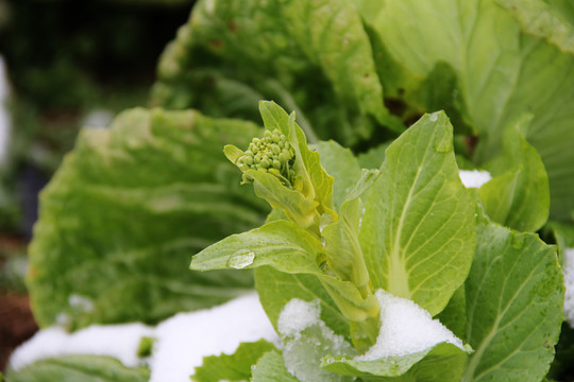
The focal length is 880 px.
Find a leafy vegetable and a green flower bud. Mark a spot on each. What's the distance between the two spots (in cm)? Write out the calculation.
Leafy vegetable: at (138, 220), depth ≈ 61.8 cm
Green flower bud: at (269, 157), depth ≈ 37.8 cm
Gap in the image plane ≈ 10.3 cm
Depth gap = 61.8 - 37.8 = 24.0 cm
Total distance = √(gap in the image plane² + depth gap²) = √(10.3² + 24.0²) = 26.1 cm
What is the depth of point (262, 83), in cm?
58.7
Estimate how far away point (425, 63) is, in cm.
50.4
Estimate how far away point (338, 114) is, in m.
0.546
